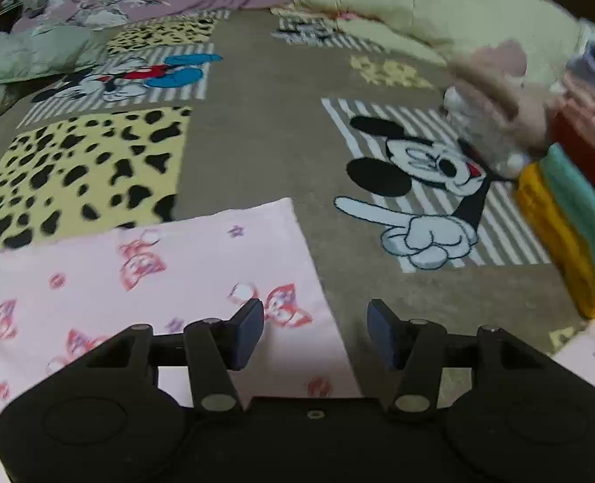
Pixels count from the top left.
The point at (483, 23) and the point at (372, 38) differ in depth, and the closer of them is the point at (483, 23).
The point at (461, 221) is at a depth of 28.6 centimeters.
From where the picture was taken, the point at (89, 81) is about 46.4 centimeters away.
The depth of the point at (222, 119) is 36.7 centimeters.
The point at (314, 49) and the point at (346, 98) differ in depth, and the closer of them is the point at (346, 98).
